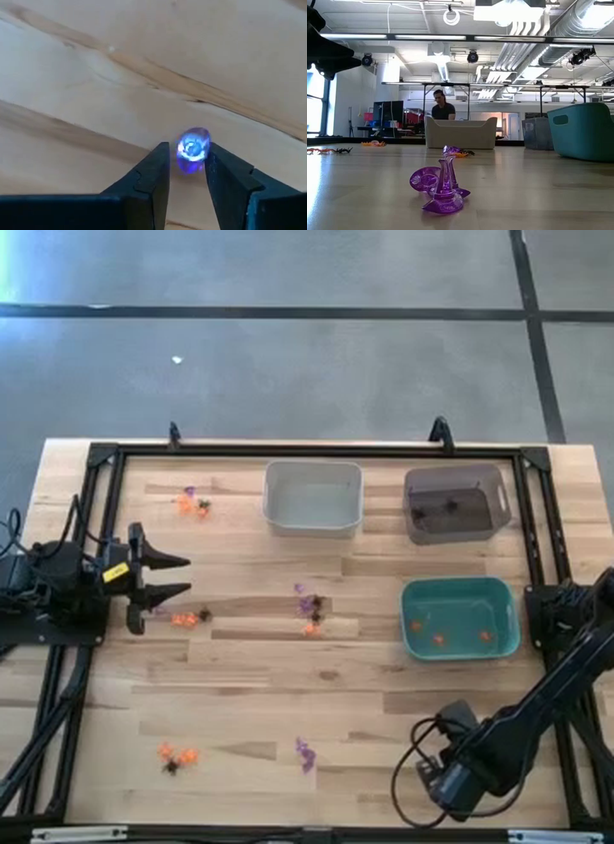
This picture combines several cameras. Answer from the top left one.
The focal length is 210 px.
(1) How far must I translate sideways so my jaws align with the small purple trinket at (192,148)? Tell me briefly.
Solution: For the small purple trinket at (192,148): 0.1 centimeters to the right.
(2) In the wrist camera's image, what's the vertical gap between the small purple trinket at (192,148) and the gripper's pointing direction? Tell me briefly.
Solution: A correction of 0.4 centimeters up.
